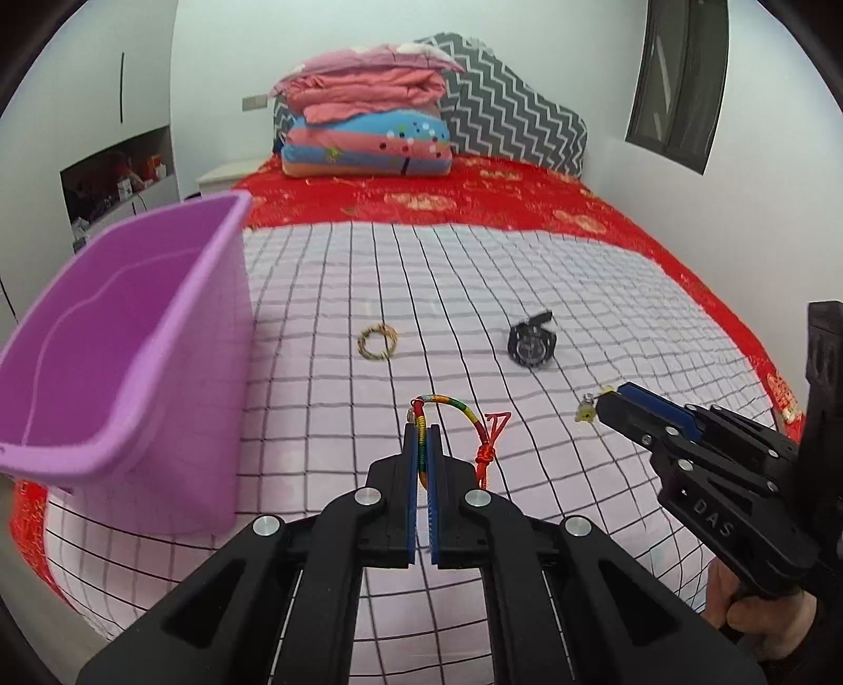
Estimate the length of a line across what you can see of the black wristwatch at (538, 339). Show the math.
Real span ≈ 6.8 cm
Opposite edges: (506, 345), (556, 337)
Span in the image = √((556 − 506)² + (345 − 337)²) = 51 px
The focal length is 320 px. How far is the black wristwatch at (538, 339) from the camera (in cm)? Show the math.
Depth = focal length × real span ÷ span in the image = 320 × 6.8 ÷ 51 = 42.7 cm
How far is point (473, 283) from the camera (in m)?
0.55
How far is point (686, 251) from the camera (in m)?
1.17
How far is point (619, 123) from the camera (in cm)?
148.7
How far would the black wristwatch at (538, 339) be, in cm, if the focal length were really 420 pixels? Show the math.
Depth = focal length × real span ÷ span in the image = 420 × 6.8 ÷ 51 = 56.0 cm
